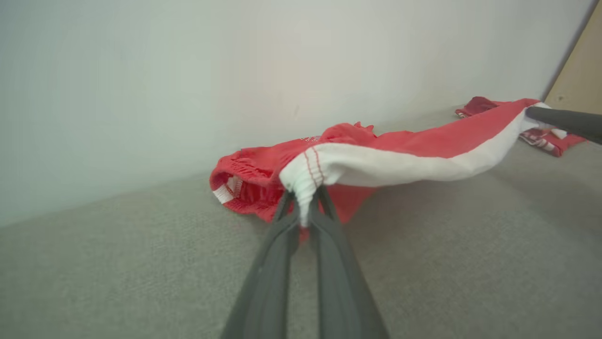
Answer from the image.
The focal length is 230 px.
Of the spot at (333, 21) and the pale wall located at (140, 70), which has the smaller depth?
the pale wall located at (140, 70)
